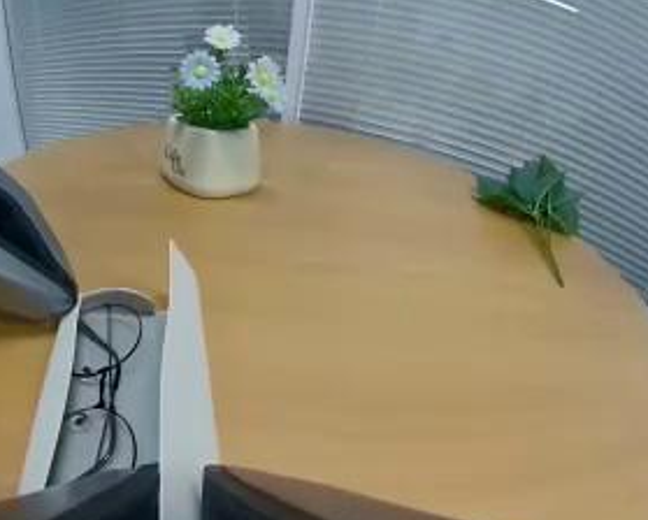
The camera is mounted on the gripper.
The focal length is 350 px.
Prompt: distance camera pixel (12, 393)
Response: 130 millimeters

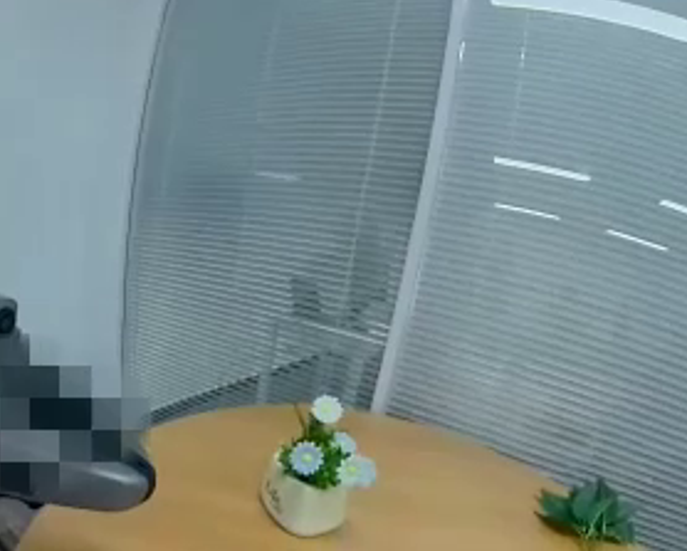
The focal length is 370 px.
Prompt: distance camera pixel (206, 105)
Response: 1341 millimeters

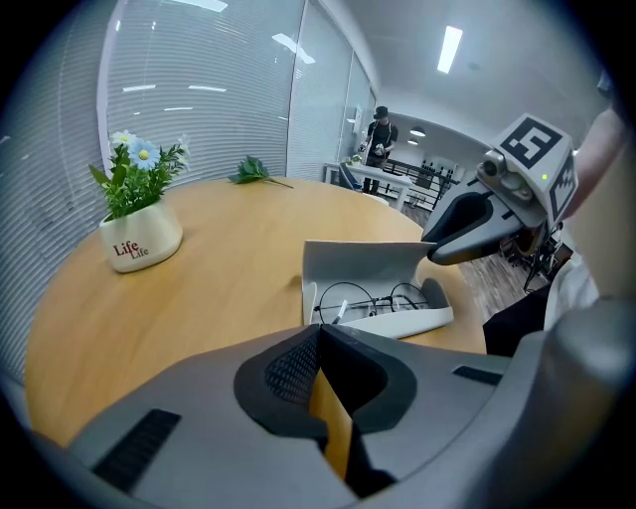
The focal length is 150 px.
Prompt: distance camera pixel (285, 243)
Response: 234 millimeters

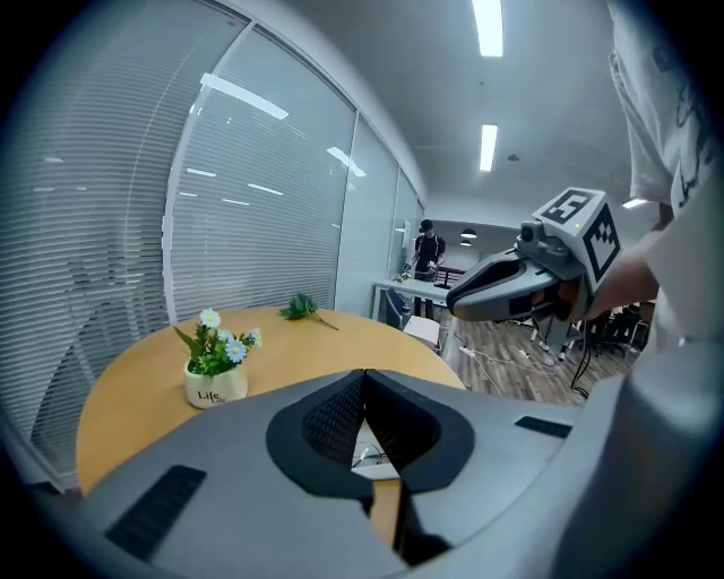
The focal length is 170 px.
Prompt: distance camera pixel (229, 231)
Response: 680 millimeters

